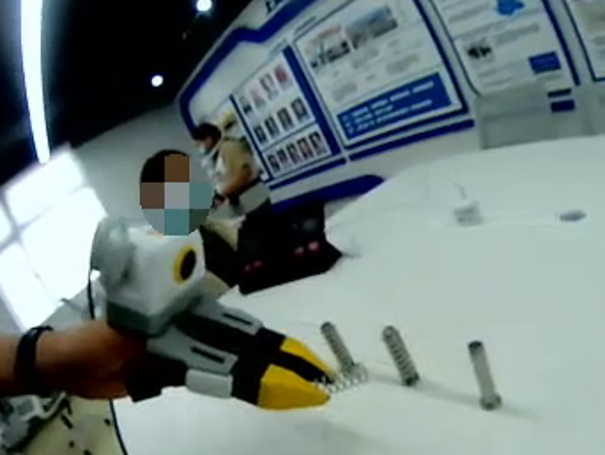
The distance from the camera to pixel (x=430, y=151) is 248 cm.
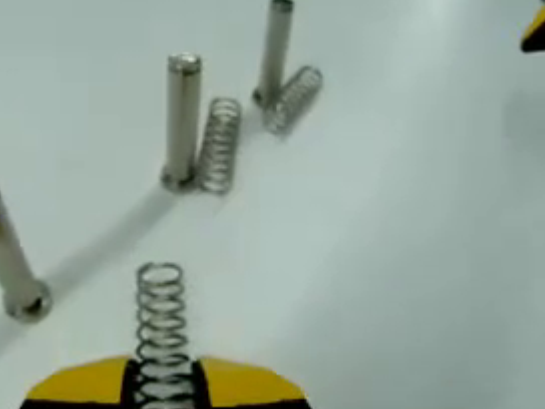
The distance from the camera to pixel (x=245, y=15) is 30 cm.
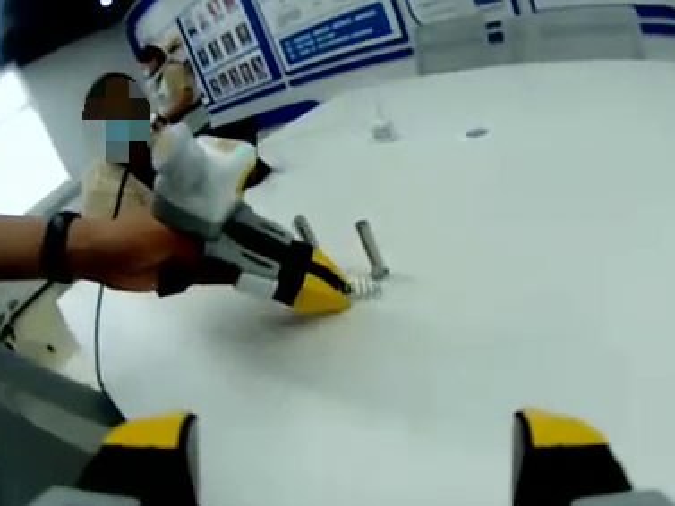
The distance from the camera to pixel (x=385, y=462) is 19 cm.
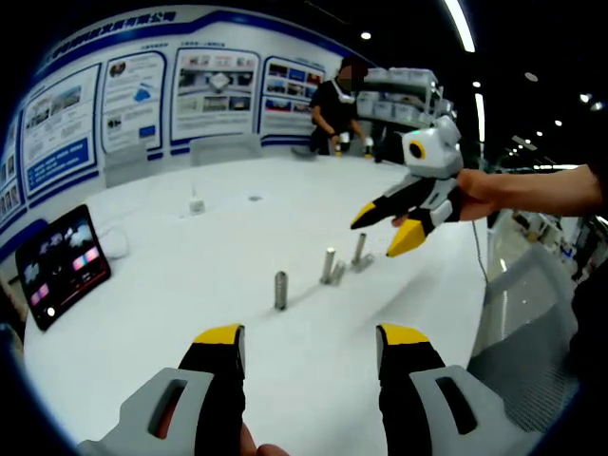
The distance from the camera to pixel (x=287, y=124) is 229 cm.
